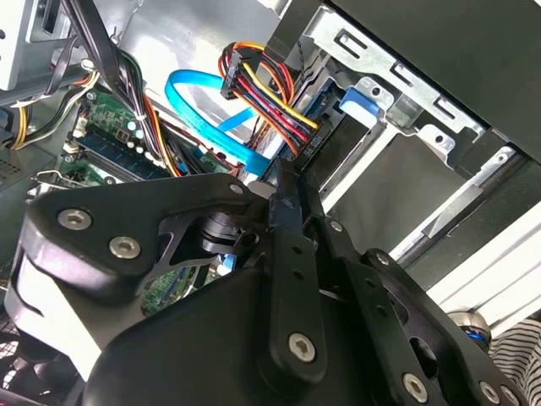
From where the picture was taken, the spot at pixel [21, 122] is about 28.3 cm away.
In camera coordinates, the spot at pixel [442, 134] has a depth of 14.3 cm.
A string stretched from the spot at pixel [46, 393] to the spot at pixel [315, 240] would measure 32.3 cm.
Between the spot at pixel [364, 277] and the spot at pixel [503, 286], the greater distance from the camera belongs to the spot at pixel [503, 286].
distance from the spot at pixel [21, 122] to the spot at pixel [442, 134] is roughly 32.1 cm
Comparing how far the spot at pixel [315, 240] and the spot at pixel [94, 211] are from the camera, the farther is the spot at pixel [315, 240].
